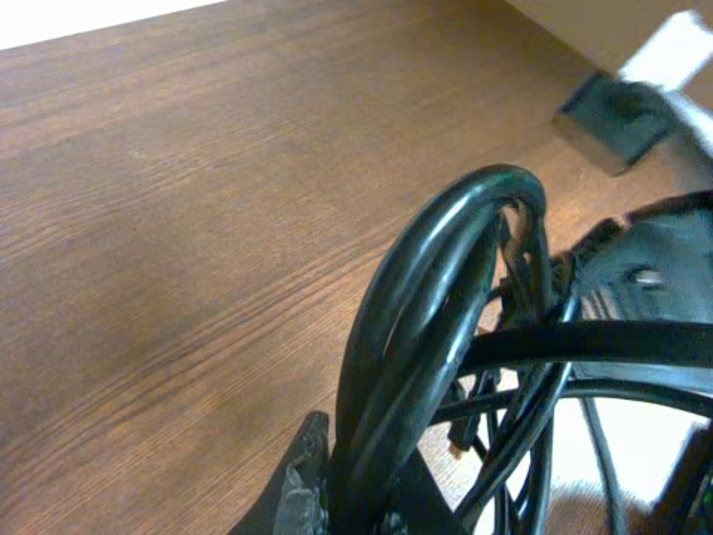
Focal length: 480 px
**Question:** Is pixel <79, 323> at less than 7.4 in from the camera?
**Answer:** no

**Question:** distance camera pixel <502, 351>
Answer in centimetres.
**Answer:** 8.9 cm, roughly.

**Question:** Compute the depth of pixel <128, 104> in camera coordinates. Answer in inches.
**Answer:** Maybe 19.6 in.

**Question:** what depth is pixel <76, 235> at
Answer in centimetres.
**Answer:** Maybe 40.1 cm.

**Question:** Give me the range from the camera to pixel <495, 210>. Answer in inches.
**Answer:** 3.6 in from the camera.

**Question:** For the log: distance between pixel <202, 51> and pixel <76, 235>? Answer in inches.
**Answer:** It comes to 11.5 in.

